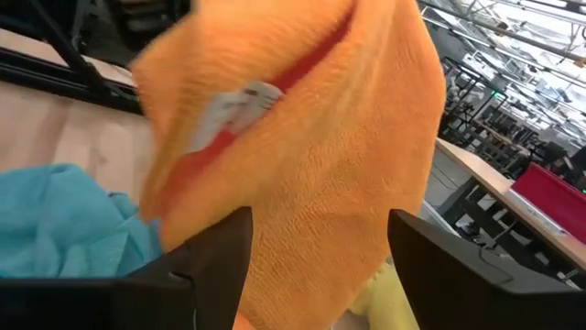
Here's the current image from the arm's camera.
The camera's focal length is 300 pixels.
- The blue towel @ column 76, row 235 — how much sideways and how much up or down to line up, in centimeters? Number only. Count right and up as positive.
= (-21.1, -9.7)
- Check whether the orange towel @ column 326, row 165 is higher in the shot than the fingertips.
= yes
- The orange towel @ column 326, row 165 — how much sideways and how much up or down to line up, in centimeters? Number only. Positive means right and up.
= (+0.2, +1.4)
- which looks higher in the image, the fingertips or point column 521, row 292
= the fingertips
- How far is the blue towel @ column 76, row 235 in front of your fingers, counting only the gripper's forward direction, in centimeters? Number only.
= 13.2
